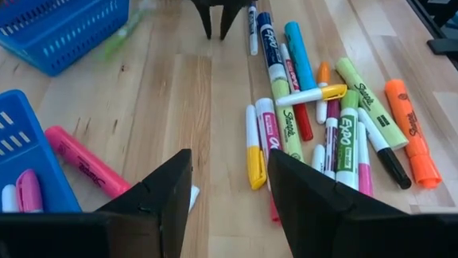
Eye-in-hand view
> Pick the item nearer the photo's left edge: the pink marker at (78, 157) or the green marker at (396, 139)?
The pink marker
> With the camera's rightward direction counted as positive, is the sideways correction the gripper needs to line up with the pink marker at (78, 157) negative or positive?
Negative
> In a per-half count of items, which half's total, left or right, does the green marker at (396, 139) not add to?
Left
